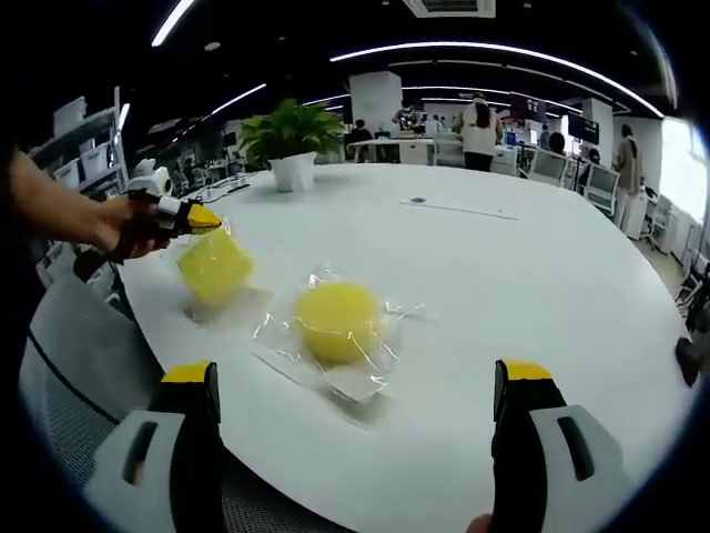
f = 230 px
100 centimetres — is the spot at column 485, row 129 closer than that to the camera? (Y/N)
N
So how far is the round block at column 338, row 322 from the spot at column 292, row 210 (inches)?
Roughly 18.4 inches in a straight line.
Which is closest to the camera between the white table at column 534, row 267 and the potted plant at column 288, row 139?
The white table sits closer.
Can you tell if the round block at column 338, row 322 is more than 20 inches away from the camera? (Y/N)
N
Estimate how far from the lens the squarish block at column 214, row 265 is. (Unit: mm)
Roughly 265 millimetres from the viewpoint.
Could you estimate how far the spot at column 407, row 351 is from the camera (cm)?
20.6 centimetres or so.
